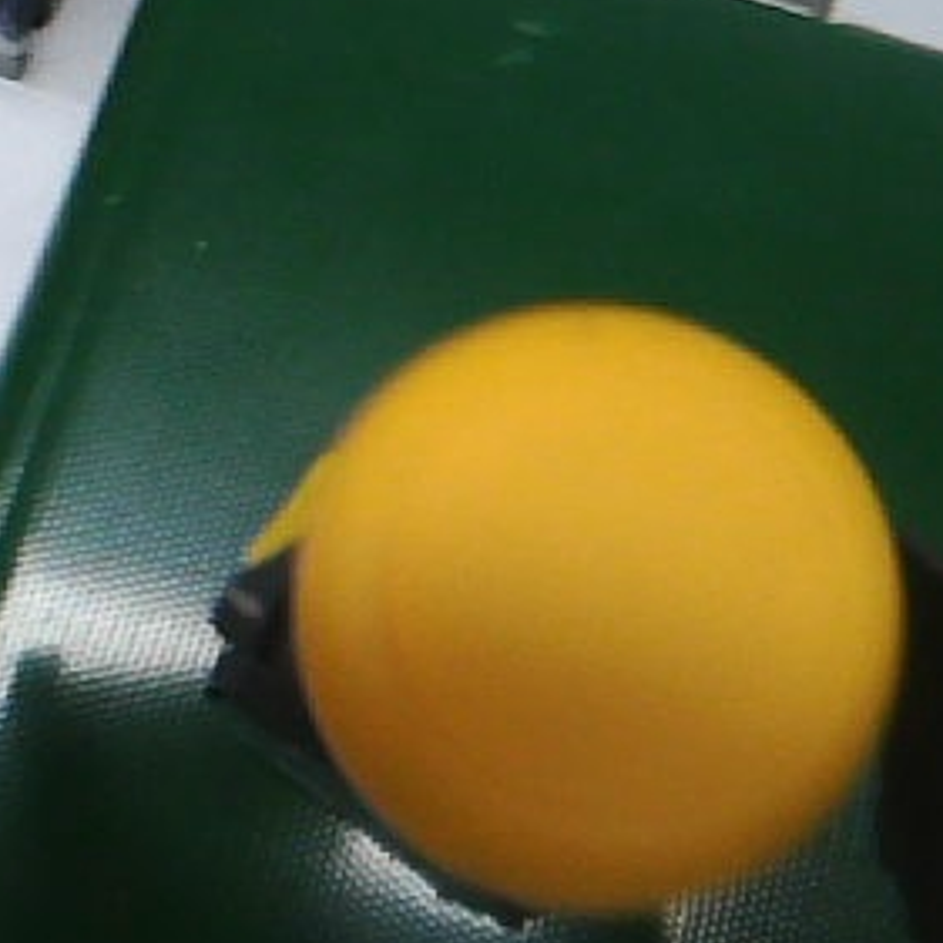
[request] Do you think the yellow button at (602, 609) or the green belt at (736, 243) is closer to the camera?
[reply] yellow button
